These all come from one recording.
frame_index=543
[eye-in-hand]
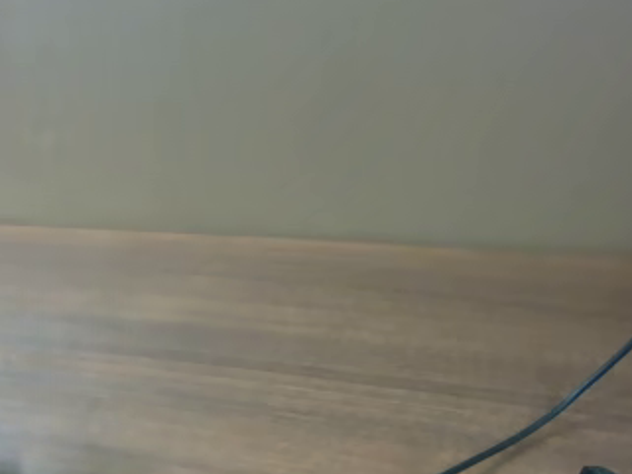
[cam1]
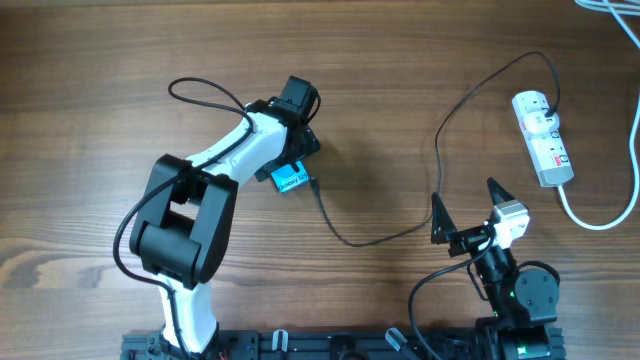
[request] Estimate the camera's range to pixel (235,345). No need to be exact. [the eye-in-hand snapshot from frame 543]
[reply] Approx. 47 centimetres.
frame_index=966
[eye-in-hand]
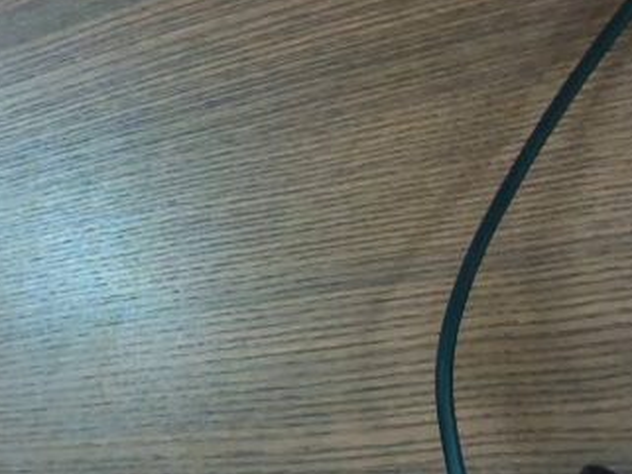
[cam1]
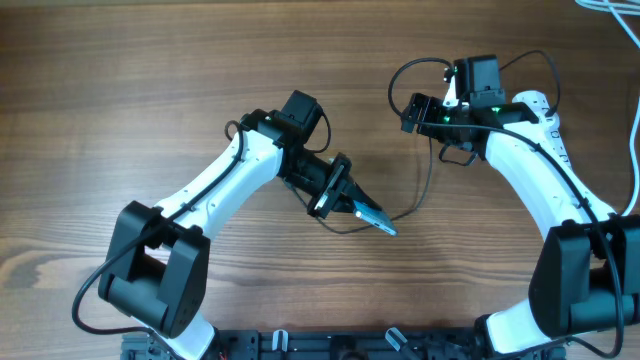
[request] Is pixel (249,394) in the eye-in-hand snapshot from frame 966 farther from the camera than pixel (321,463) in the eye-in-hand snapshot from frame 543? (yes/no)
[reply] No.
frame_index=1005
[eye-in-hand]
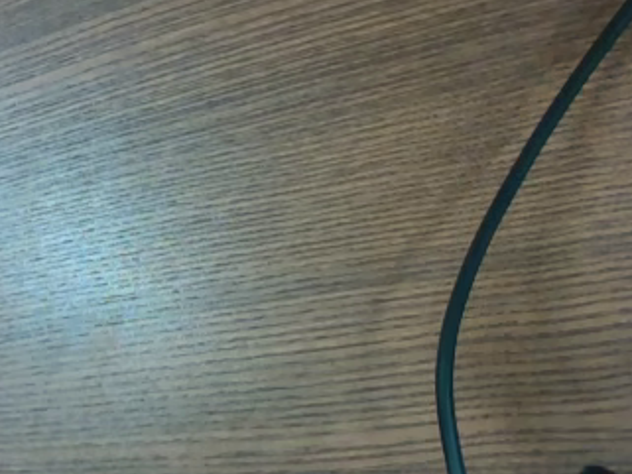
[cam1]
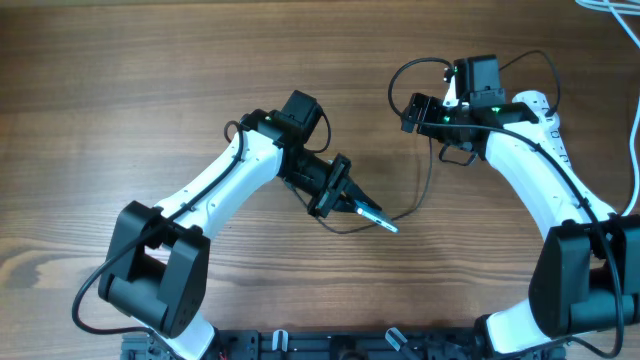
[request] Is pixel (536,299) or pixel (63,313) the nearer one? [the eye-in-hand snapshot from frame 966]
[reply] Pixel (536,299).
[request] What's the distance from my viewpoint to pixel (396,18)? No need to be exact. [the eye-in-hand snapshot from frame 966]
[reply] Approx. 18 centimetres.
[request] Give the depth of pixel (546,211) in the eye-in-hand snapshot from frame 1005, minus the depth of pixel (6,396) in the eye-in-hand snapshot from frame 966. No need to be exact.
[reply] -4 centimetres.
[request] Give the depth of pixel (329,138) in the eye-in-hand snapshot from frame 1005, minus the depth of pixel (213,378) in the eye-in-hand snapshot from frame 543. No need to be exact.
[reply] -24 centimetres.
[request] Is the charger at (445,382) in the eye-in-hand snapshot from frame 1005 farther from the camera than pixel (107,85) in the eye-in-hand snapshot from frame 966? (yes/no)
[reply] No.
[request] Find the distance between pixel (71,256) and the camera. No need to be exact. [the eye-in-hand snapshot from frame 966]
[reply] Approx. 21 centimetres.
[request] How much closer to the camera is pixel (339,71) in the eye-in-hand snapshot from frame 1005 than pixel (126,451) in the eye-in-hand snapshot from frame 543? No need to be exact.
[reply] 18 centimetres.
